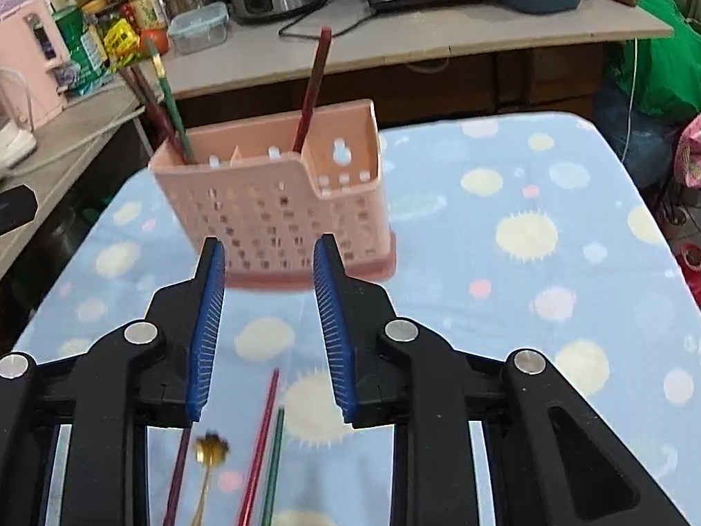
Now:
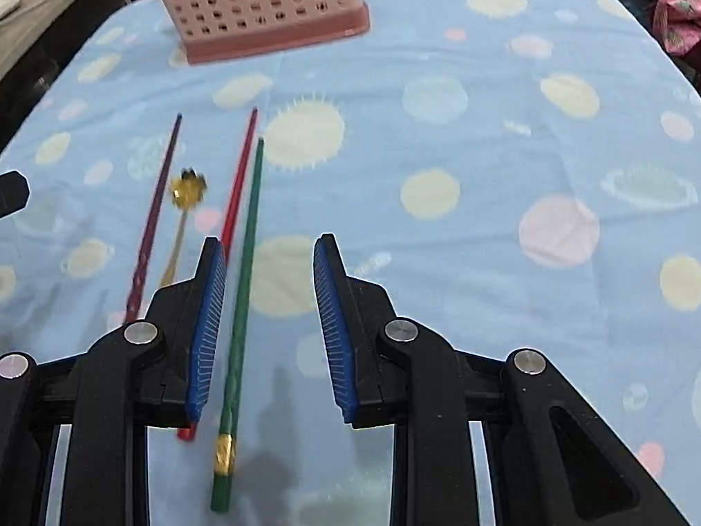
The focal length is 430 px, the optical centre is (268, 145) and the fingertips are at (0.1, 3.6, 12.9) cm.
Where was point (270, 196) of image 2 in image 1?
[290, 467]
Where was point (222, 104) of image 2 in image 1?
[244, 355]
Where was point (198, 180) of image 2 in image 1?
[221, 443]
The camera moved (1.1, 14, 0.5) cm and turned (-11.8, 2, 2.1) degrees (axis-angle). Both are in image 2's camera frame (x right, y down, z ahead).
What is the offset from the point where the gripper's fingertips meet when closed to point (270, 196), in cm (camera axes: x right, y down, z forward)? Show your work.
Same point in image 1: (290, 467)
Lens distortion: too large to triangulate
Depth ≈ 27.1 cm
Right of the camera = (x - centre x) * depth / focal length = (270 - 268) * 27.1 / 430 = 0.1 cm
Down from the camera = (y - centre y) * depth / focal length = (196 - 145) * 27.1 / 430 = 3.2 cm
Offset = (right, down, depth) - fingertips = (0.1, 3.2, 27.1) - (0.1, 3.6, 12.9) = (0.0, -0.4, 14.2) cm
Would the fingertips close on that exact spot? no
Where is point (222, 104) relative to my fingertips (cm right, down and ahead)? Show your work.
Same point in image 1: (244, 355)
Lens distortion: too large to triangulate
Depth ≈ 35.8 cm
Right of the camera = (x - centre x) * depth / focal length = (222 - 268) * 35.8 / 430 = -3.8 cm
Down from the camera = (y - centre y) * depth / focal length = (104 - 145) * 35.8 / 430 = -3.4 cm
Offset = (right, down, depth) - fingertips = (-3.8, -3.4, 35.8) - (0.1, 3.6, 12.9) = (-3.9, -7.0, 22.9) cm
Would the fingertips close on that exact spot? no
